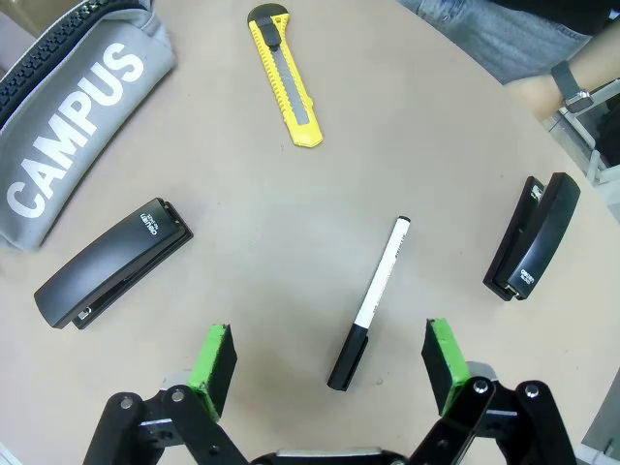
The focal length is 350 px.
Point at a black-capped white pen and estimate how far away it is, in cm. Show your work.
Location: (373, 300)
Edge pixels: (335, 390), (408, 218)
Apparent size = √((408 - 335)² + (390 - 218)²) = 187 px
Real size ≈ 14.1 cm
Distance = focal length · real size / apparent size = 350 · 14.1 / 187 = 26.4 cm
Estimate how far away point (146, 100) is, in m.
0.252
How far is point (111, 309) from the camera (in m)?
0.231
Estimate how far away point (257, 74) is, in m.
0.266
